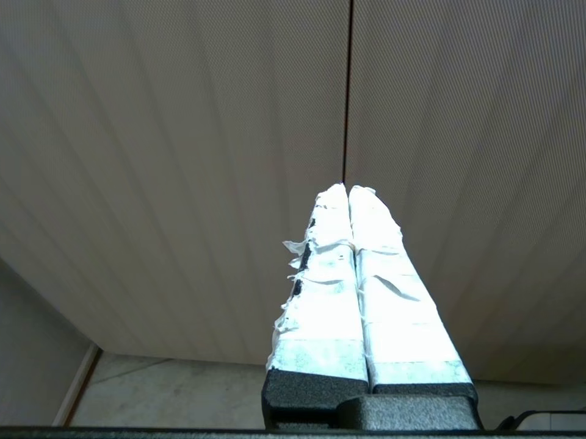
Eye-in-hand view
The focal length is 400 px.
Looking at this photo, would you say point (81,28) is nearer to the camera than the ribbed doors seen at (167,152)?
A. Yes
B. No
A. Yes
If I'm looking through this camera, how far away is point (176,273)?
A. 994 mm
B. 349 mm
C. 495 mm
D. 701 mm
C. 495 mm
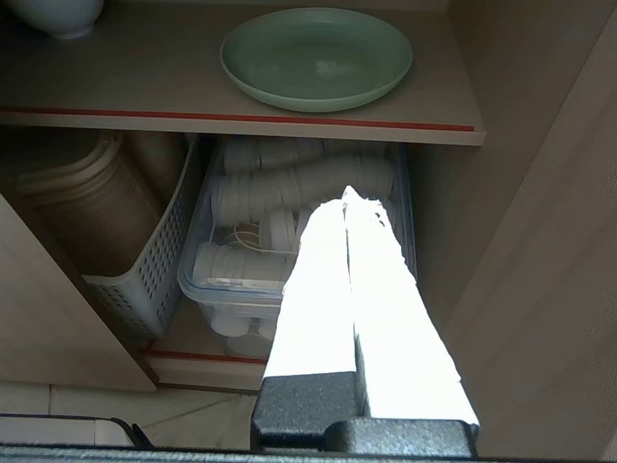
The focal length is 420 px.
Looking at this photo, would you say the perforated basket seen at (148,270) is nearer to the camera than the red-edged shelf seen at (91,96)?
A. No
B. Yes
A. No
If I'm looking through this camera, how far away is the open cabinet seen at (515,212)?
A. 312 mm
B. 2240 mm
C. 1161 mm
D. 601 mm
A. 312 mm
